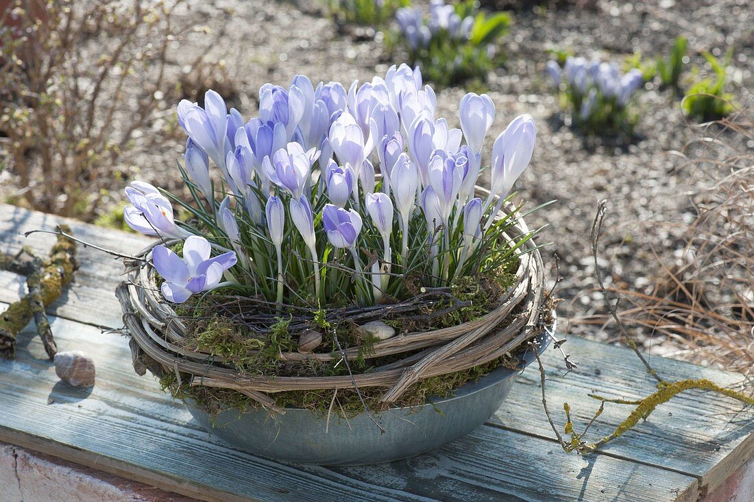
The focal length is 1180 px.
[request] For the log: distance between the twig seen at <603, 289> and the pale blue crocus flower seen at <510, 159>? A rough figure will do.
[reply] 20 centimeters
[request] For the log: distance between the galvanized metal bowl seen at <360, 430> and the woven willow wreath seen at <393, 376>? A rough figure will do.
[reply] 7 centimeters
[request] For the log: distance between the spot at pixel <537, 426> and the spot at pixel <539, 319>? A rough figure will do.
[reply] 14 centimeters
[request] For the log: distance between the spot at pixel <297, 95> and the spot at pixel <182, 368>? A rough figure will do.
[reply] 23 centimeters
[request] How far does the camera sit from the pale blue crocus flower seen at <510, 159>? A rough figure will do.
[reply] 91 centimeters
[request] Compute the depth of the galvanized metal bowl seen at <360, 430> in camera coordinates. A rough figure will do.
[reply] 93 centimeters
